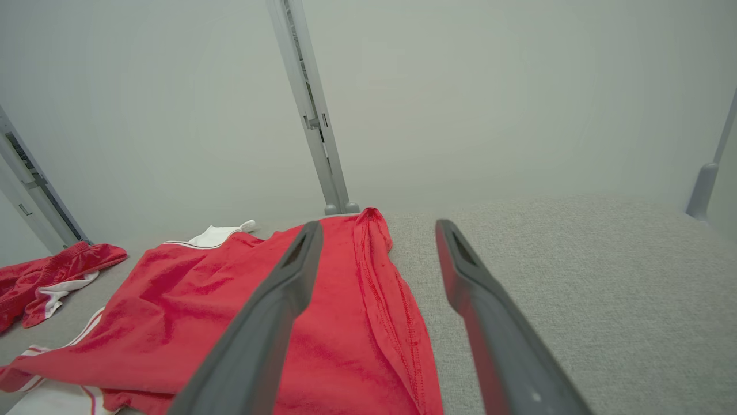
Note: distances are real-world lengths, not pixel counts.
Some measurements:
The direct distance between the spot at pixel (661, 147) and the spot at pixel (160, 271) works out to 105.8 cm.
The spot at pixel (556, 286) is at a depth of 27.1 cm.
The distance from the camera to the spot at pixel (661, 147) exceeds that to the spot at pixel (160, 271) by 30.5 cm.
